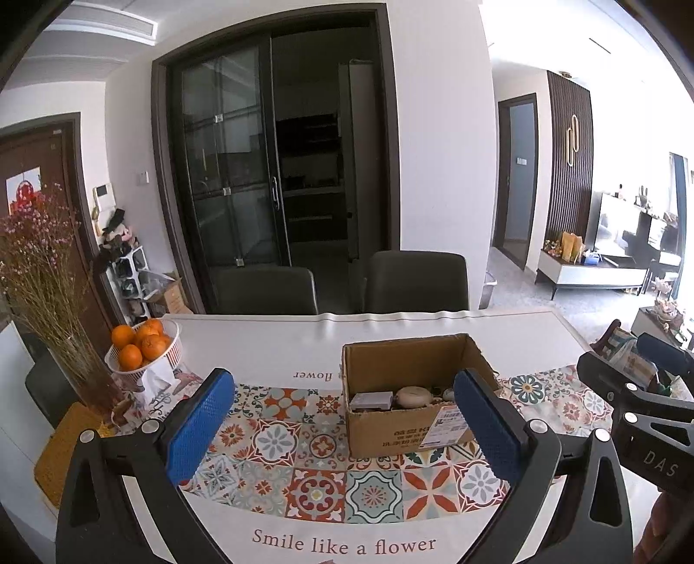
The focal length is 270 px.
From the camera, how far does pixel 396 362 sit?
479 mm

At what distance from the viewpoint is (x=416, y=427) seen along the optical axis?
35.4cm

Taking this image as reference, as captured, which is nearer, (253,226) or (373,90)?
(373,90)

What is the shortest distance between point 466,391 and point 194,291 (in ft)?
7.027

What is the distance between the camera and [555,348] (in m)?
0.579

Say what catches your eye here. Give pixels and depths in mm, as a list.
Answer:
- worktop [269,343]: 714 mm
- grey flat case [371,401]: 467 mm

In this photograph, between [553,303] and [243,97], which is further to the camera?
[553,303]

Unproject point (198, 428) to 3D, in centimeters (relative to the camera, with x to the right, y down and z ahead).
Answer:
(-5.4, 4.9, 7.9)

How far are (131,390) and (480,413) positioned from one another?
78.6 cm

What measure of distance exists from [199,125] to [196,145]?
0.471 feet

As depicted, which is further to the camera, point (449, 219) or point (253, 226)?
point (253, 226)

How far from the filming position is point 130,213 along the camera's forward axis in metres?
1.501

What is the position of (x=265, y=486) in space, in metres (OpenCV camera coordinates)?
(-0.135, 0.330, 0.357)

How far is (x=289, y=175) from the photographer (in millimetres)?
3141

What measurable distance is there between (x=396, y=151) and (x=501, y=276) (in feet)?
6.778

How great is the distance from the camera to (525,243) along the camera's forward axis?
3178mm

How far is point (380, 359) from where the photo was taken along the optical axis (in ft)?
1.549

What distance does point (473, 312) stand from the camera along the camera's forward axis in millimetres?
782
